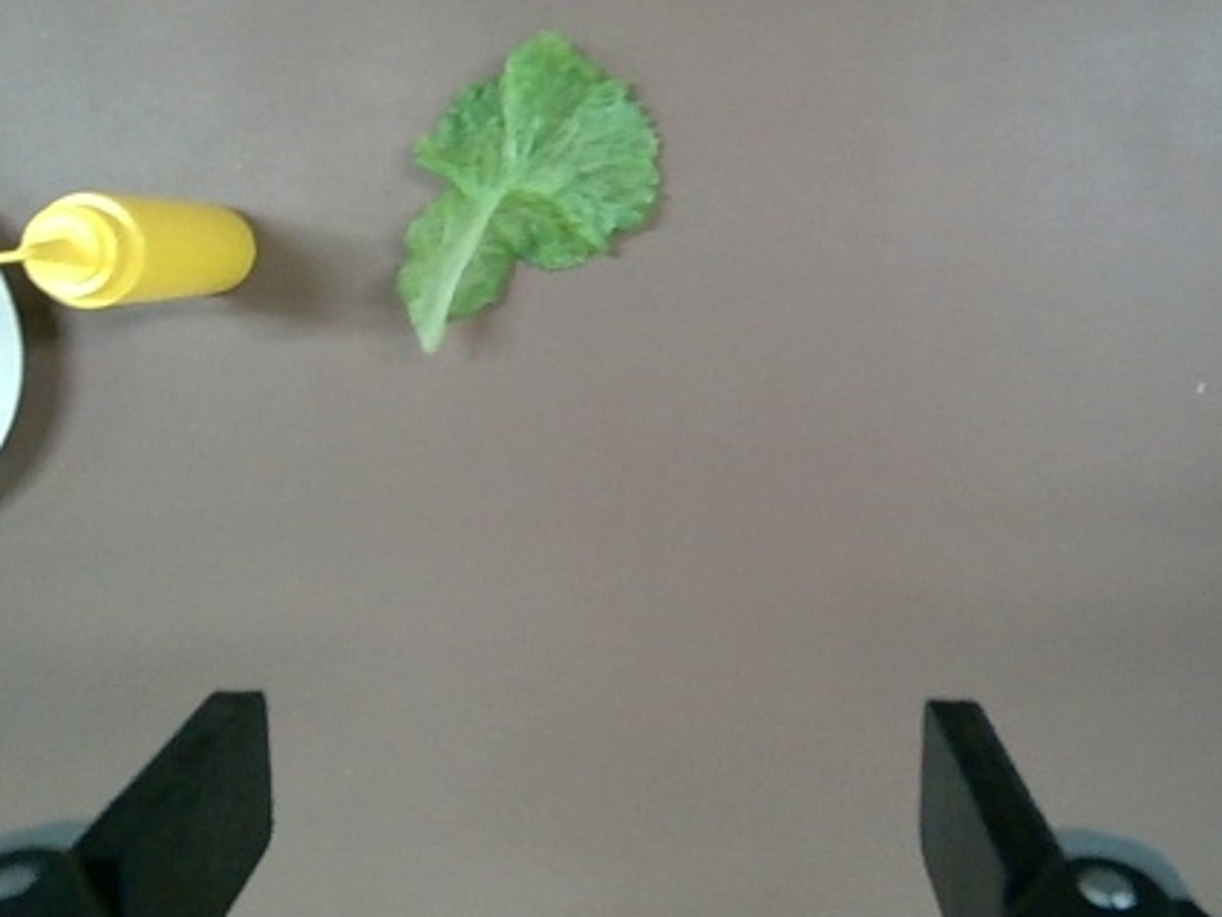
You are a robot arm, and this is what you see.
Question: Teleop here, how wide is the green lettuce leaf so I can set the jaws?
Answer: 14.0 cm

